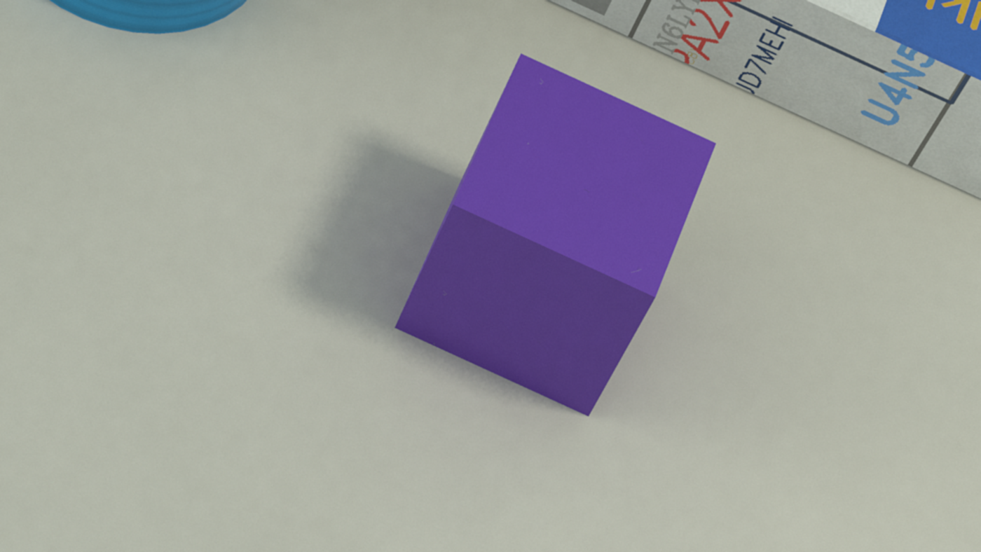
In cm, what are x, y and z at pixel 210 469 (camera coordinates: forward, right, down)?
(83.6, -6.0, 4.2)

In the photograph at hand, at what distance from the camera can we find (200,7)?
0.898m

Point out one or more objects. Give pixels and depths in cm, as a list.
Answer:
- cube [557,236]: 83.8 cm

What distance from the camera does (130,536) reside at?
0.821 m

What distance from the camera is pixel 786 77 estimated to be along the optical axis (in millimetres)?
935

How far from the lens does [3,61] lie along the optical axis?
884mm

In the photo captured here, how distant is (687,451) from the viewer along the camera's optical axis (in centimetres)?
87.6

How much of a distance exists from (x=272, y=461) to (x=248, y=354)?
28 mm

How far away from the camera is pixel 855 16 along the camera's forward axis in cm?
91.4

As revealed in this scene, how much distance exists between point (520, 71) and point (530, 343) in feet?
0.199

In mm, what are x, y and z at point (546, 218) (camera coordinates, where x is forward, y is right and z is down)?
(840, 12, -12)

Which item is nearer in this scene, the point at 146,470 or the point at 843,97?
the point at 146,470

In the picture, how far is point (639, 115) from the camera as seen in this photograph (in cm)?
86.4

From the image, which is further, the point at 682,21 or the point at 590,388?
the point at 682,21

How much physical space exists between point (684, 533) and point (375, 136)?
121 mm

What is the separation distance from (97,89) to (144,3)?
0.023 m

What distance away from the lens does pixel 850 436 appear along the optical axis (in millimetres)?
892
